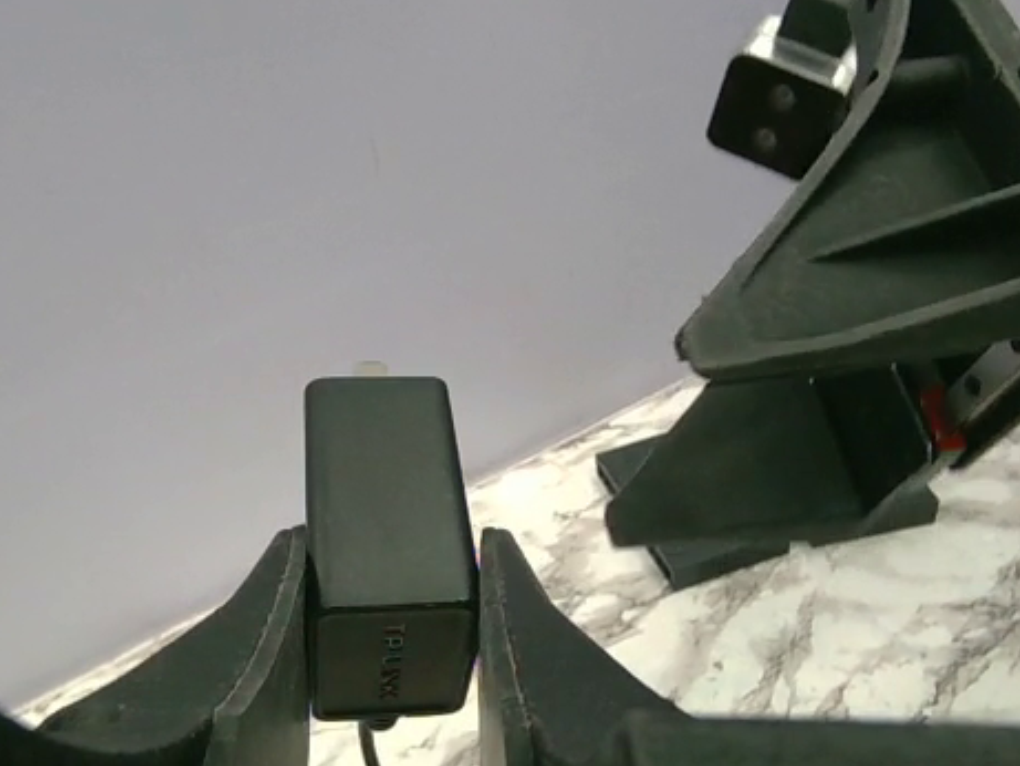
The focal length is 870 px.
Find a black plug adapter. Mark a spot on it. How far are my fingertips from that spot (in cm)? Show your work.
Where the fingertips would meet: pixel (403, 550), depth ~ 14.9 cm
Black plug adapter: pixel (394, 583), depth ~ 12.9 cm
Ahead = object depth - fingertip depth = 12.9 - 14.9 = -2.0 cm
Right of the fingertips ~ 0.0 cm
Down from the fingertips ~ 0.2 cm
Total distance = sqrt(ahead**2 + right**2 + down**2) = sqrt((-2.0)**2 + 0.0**2 + 0.2**2) = 2.0 cm
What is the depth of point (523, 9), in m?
0.640
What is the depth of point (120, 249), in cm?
58.7
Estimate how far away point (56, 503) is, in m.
0.655
